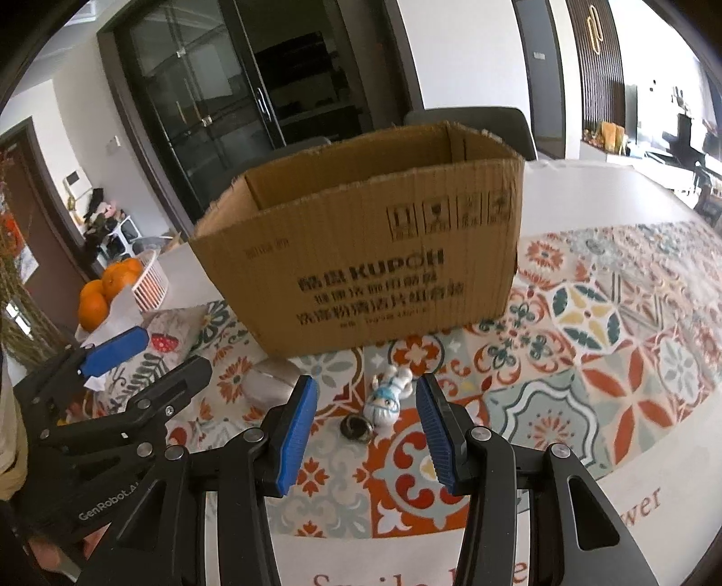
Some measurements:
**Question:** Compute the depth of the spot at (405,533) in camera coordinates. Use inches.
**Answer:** 5.6 in

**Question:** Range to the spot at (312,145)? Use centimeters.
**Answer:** 55.9 cm

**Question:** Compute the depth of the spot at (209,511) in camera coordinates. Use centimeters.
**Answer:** 16.9 cm

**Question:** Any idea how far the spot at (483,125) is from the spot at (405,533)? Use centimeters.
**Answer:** 85.6 cm

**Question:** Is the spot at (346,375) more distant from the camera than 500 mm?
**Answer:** no

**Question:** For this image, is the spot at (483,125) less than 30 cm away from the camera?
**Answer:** no

